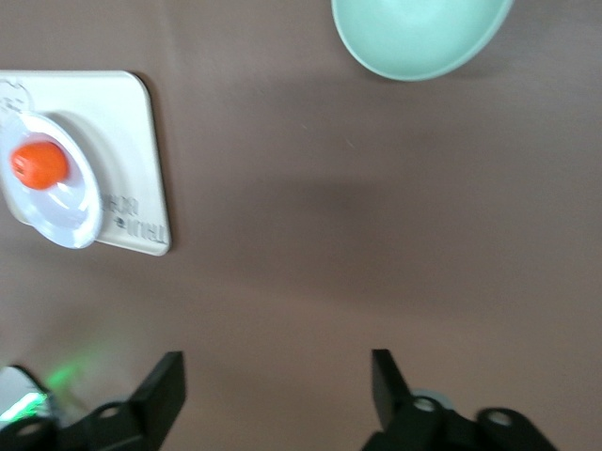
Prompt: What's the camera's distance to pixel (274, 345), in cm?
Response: 55.3 centimeters

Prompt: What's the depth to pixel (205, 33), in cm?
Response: 41.6 centimeters

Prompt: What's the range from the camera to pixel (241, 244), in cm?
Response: 50.8 centimeters

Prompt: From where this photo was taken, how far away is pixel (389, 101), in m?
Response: 0.364 meters

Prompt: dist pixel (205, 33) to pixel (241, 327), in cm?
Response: 41.0 centimeters

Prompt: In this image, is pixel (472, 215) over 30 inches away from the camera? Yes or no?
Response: No

